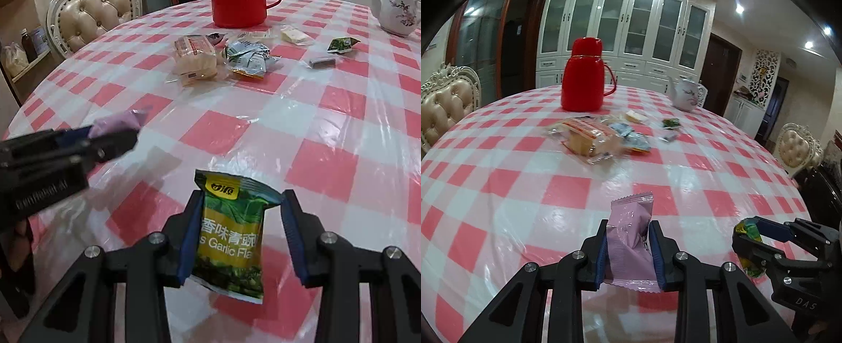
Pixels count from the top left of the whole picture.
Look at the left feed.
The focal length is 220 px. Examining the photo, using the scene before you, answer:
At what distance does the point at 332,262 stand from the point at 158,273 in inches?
2.36

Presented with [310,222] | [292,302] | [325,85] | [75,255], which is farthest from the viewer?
[325,85]

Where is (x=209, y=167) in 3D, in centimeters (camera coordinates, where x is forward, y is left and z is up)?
(19.4, 0.1, 0.3)

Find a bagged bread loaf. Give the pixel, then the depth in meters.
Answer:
(195, 58), 0.250 meters

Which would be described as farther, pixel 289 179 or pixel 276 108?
pixel 276 108

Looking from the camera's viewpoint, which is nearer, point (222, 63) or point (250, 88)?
point (250, 88)

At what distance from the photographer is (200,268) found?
10.7cm

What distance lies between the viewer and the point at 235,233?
0.351 feet

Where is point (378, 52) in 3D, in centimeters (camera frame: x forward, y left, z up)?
(28.9, -31.3, 21.9)

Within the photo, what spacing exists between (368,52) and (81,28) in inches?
46.30

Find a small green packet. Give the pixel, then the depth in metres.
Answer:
(342,44), 0.280 metres

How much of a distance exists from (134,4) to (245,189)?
1.293 metres

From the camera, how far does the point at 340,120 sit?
19.9 centimetres

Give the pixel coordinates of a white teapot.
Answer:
(398,9)

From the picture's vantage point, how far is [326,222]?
14.2cm

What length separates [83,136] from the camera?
163mm

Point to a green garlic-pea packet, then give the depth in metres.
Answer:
(229, 240), 0.107 metres

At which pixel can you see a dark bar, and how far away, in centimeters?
[323,61], 26.8 centimeters

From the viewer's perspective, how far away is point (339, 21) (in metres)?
0.416

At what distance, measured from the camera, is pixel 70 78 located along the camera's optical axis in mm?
425

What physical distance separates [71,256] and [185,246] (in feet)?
0.467

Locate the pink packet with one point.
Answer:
(120, 123)

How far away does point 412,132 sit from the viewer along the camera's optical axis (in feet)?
0.546
